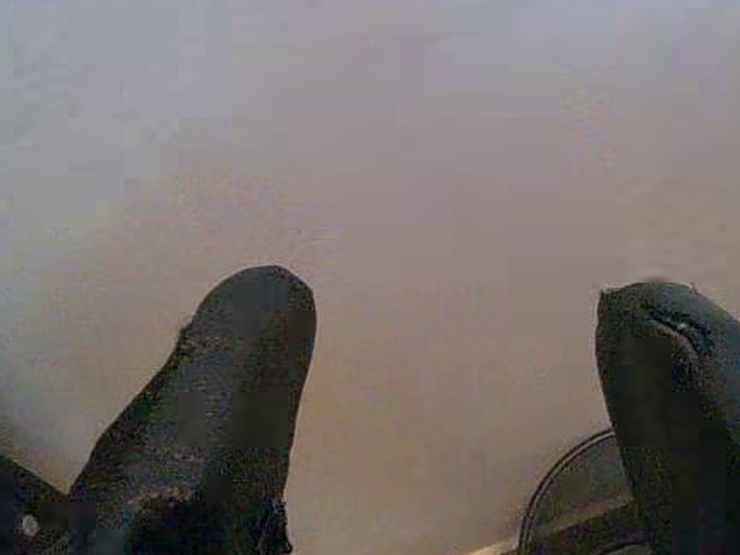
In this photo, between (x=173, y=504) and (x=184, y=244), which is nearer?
(x=173, y=504)

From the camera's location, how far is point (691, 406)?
0.072 m

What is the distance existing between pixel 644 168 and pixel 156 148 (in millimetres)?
278

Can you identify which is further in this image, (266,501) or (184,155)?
(184,155)

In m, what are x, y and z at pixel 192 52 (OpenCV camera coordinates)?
(-0.071, -0.090, 0.280)

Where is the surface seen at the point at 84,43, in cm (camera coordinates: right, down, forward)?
(-10.8, -8.9, 26.6)

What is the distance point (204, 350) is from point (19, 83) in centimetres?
24.1

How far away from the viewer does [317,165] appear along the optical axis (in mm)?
340

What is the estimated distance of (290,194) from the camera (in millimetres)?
348

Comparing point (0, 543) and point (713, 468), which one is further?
point (0, 543)

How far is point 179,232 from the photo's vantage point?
345 millimetres

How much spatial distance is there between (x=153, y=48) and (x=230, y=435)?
0.799 feet

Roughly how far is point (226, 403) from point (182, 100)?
0.249 meters

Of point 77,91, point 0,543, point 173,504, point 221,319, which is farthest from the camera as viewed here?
point 0,543

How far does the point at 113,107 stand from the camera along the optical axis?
0.288 meters

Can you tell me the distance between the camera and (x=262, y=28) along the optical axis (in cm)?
28.0

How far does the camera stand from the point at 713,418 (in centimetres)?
6.7

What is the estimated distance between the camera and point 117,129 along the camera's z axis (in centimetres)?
29.7

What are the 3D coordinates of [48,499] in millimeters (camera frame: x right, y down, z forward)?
(-163, 113, 367)

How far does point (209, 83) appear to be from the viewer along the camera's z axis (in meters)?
0.292

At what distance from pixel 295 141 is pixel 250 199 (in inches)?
1.52

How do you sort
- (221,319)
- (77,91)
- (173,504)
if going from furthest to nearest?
(77,91) > (221,319) > (173,504)
